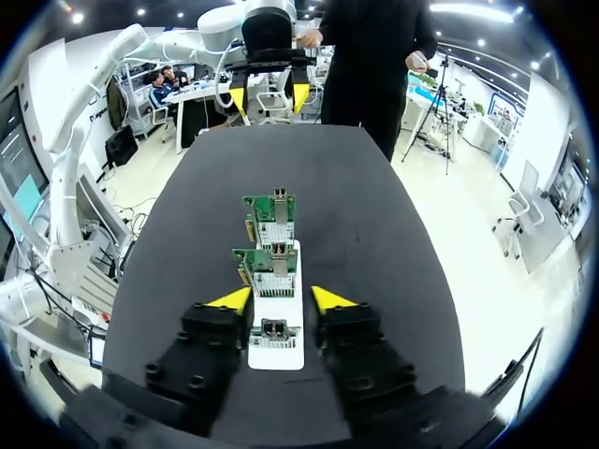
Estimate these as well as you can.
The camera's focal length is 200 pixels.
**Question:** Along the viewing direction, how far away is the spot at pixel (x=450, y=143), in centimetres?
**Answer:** 212.4

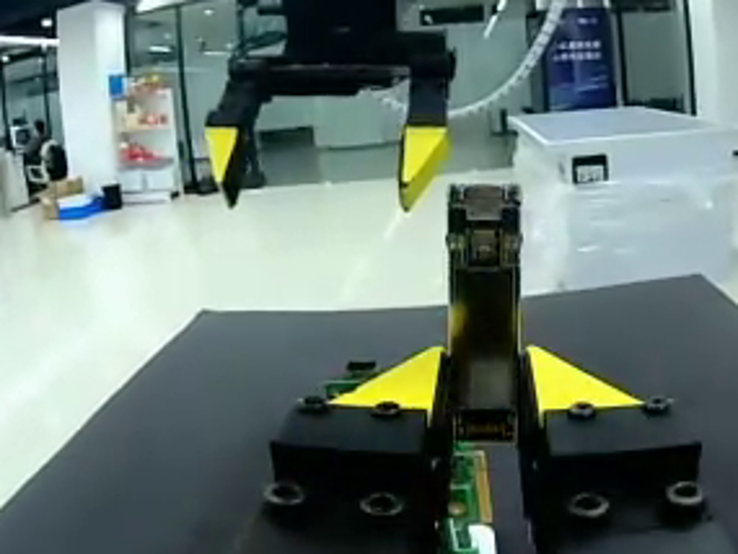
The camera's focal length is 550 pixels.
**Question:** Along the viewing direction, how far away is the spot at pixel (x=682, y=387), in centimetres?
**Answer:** 42.9

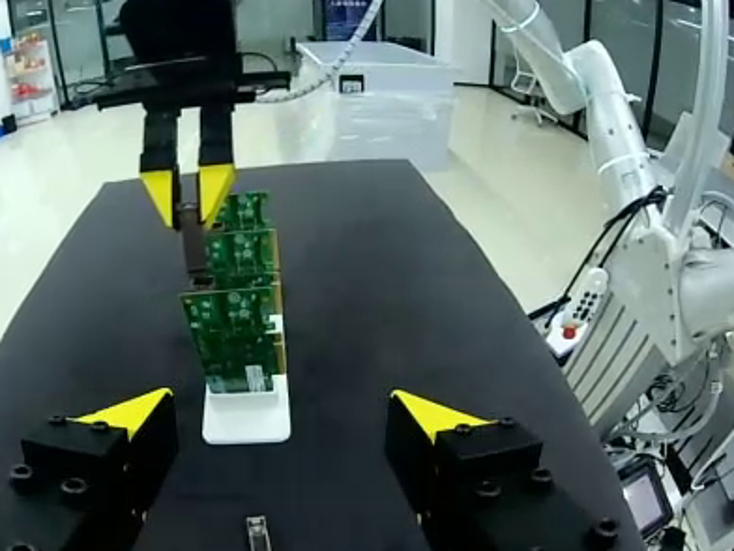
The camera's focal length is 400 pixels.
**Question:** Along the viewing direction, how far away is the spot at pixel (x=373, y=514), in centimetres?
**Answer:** 28.1

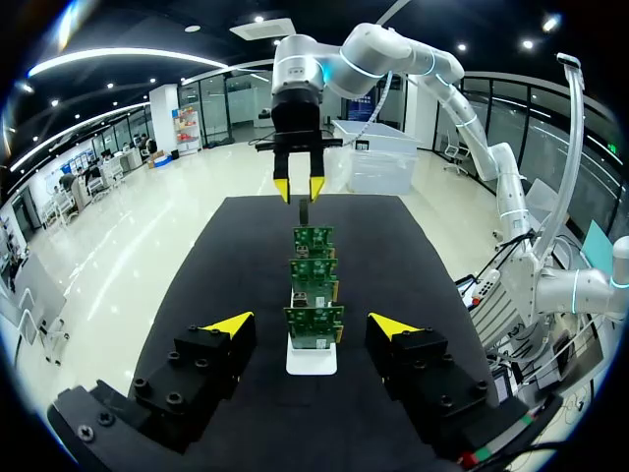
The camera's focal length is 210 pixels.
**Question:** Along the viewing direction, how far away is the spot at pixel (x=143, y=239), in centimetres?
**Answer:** 184.6

